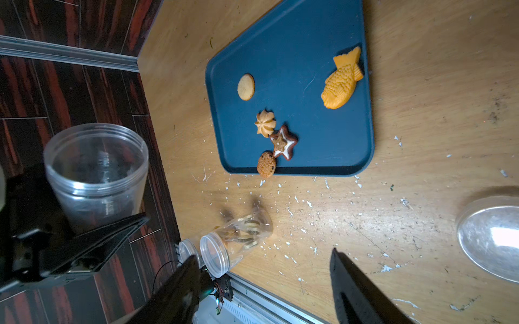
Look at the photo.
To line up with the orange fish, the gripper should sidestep right.
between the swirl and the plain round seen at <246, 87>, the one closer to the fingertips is the swirl.
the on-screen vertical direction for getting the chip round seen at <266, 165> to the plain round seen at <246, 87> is up
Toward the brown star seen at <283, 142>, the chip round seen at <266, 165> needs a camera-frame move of 2.5 cm to the right, 3.2 cm up and 3.7 cm back.
